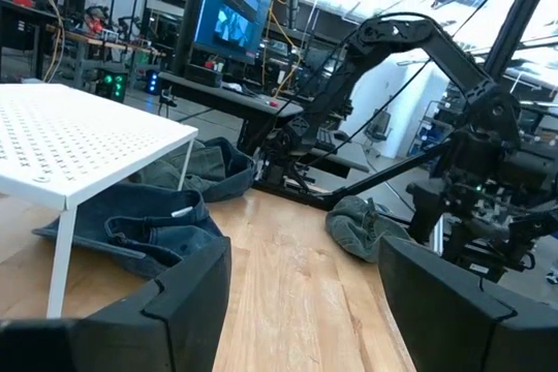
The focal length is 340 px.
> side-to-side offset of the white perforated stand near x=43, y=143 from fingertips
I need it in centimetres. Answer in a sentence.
Laterally, the white perforated stand near x=43, y=143 lies away from the gripper tips by 20.5 cm left.
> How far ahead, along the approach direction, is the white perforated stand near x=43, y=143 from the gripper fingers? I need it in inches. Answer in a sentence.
The forward offset of the white perforated stand near x=43, y=143 from the gripper's fingertips along the approach axis is 7.1 in.
